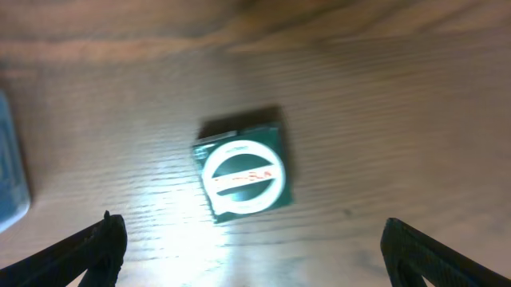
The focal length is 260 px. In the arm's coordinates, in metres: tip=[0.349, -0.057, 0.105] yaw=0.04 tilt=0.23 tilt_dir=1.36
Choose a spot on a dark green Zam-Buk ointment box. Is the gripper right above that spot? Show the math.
Dark green Zam-Buk ointment box: at (238, 155)
Where the gripper would land: (246, 166)
Offset right in the image ≈ -0.006 m
Offset up in the image ≈ 0.007 m
Image right, in the arm's axes = (cos(yaw), sin(yaw)) = (cos(0.04), sin(0.04)) = (0.999, 0.040)
Image up, in the arm's axes = (-sin(yaw), cos(yaw)) = (-0.040, 0.999)
Move = offset right × image right + offset up × image up = -0.006 × (0.999, 0.040) + 0.007 × (-0.040, 0.999) = (-0.006, 0.007) m
Goal = tip + move = (0.349, -0.057) + (-0.006, 0.007) = (0.343, -0.050) m
Length of the move = √((-0.006)² + 0.007²) = 0.009 m
Lined up (within 0.02 m)? 0.009 < 0.02, so yes
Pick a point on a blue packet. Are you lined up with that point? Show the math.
Blue packet: at (14, 195)
Where the gripper would land: (246, 166)
Offset right in the image ≈ -0.179 m
Offset up in the image ≈ -0.029 m
Image right, in the arm's axes = (cos(yaw), sin(yaw)) = (cos(0.04), sin(0.04)) = (0.999, 0.040)
Image up, in the arm's axes = (-sin(yaw), cos(yaw)) = (-0.040, 0.999)
Move = offset right × image right + offset up × image up = -0.179 × (0.999, 0.040) + (-0.029) × (-0.040, 0.999) = (-0.178, -0.036) m
Goal = tip + move = (0.349, -0.057) + (-0.178, -0.036) = (0.171, -0.093) m
Length of the move = √((-0.178)² + (-0.036)²) = 0.182 m
Lined up (within 0.02 m)? 0.182 ≥ 0.02, so no
